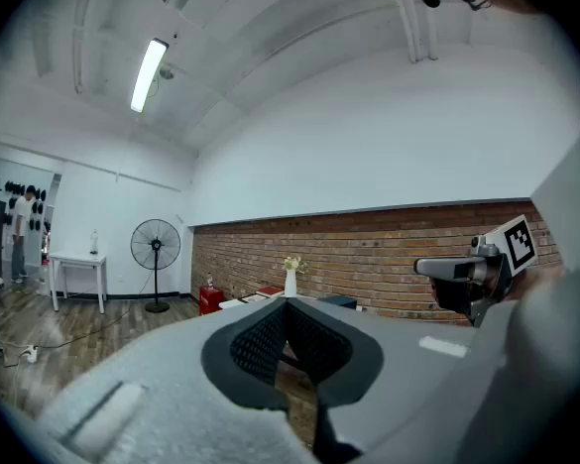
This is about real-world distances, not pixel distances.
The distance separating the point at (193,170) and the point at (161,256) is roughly 6.4 feet.
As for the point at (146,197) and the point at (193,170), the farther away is the point at (193,170).
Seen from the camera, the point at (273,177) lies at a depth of 4.6 feet.
